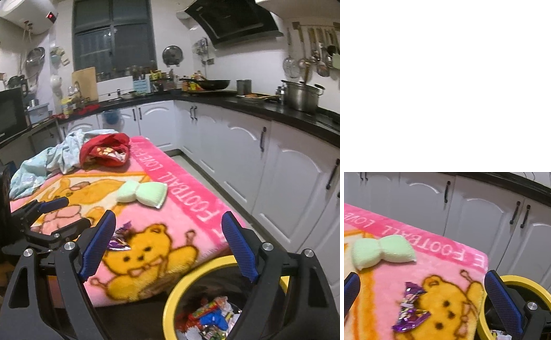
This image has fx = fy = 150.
**Judging from the image, how far is the pale green bow-shaped sponge seen at <383, 252> from the crumpled purple wrapper seen at <410, 309> (cm)?**
13.1 centimeters or so.

**Is point <376, 226> or is the pale green bow-shaped sponge seen at <383, 252> the farther one from the camera?**
That would be point <376, 226>.

**Say whether point <408, 218> sits closer to the lens than the crumpled purple wrapper seen at <410, 309> does. Write 1 for yes and 0 for no.**
0

**what is distance of point <376, 195> to the camera
Use cm.**
I'd say 103.9 centimeters.

